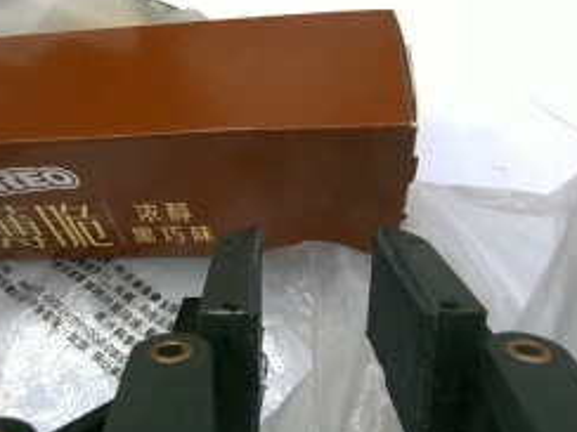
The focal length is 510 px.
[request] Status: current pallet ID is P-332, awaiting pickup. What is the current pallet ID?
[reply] The current pallet ID is P-332.
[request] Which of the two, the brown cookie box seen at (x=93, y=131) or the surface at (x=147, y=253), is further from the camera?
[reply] surface at (x=147, y=253)
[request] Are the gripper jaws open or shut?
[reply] Open
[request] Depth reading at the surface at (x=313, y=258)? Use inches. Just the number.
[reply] 6.3
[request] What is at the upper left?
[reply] It is a brown Oreo box with Chinese writing on it.
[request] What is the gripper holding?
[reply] The gripper isn't holding anything; its jaws are apart with nothing gripped between them.
